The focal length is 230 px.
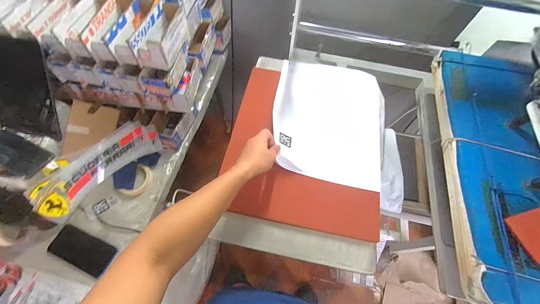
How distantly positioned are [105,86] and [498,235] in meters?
0.985

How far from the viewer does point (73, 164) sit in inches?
26.21

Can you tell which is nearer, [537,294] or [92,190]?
[537,294]

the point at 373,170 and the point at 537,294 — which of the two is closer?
the point at 537,294

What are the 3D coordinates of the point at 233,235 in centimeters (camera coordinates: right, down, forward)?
(-8.5, 19.8, 54.9)

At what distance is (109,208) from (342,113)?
76.2 centimetres

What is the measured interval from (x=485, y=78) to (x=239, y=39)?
861mm

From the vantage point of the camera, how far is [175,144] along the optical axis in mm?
754

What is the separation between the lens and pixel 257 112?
0.669 meters

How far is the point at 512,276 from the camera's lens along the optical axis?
1.321ft

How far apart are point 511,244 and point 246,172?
0.506m

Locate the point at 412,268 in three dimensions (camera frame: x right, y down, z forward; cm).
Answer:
(83.2, 67.8, 135.6)

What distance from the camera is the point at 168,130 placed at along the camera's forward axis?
2.634 ft

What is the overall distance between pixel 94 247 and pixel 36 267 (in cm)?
12.6

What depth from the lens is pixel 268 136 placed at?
545mm

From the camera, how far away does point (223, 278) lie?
1.323m

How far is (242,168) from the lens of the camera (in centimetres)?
46.8

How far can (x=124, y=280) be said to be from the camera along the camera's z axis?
277mm

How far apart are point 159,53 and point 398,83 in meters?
1.122

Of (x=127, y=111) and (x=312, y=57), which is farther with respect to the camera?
(x=312, y=57)

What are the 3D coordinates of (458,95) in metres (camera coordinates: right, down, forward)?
(0.490, -0.147, 0.604)

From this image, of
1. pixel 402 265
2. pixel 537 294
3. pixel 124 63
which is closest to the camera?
pixel 537 294

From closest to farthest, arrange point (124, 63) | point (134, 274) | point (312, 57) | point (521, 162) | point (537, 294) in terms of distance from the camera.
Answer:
point (134, 274), point (537, 294), point (521, 162), point (124, 63), point (312, 57)
